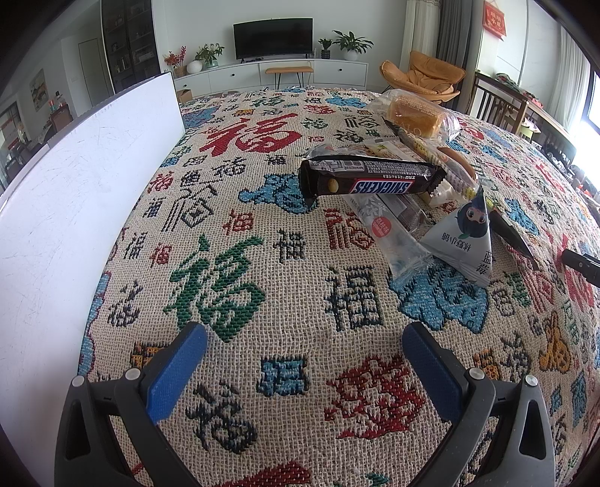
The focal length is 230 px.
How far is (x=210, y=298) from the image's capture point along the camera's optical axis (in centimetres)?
12.3

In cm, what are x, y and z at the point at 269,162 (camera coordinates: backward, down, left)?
(-20.3, -9.0, 3.2)

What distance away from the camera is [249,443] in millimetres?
78

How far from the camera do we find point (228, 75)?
73.03 inches

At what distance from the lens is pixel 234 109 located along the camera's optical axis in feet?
1.056

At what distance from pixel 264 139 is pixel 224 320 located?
20.6cm

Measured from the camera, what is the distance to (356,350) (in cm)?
10.6

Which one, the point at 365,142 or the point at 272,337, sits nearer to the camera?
the point at 272,337

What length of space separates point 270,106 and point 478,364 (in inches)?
16.35

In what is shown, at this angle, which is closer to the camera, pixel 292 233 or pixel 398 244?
pixel 398 244

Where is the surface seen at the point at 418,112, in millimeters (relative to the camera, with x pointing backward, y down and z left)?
(-225, -186, -147)

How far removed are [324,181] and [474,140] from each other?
0.377m

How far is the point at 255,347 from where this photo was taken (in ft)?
0.351

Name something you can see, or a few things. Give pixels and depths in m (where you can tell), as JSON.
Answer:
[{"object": "white board", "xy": [75, 180]}, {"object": "patterned tabletop", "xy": [240, 262], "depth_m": 0.136}]

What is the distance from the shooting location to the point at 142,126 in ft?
0.535

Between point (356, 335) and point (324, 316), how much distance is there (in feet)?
0.065

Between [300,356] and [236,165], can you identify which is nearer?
[300,356]

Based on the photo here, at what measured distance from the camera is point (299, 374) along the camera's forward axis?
0.326ft
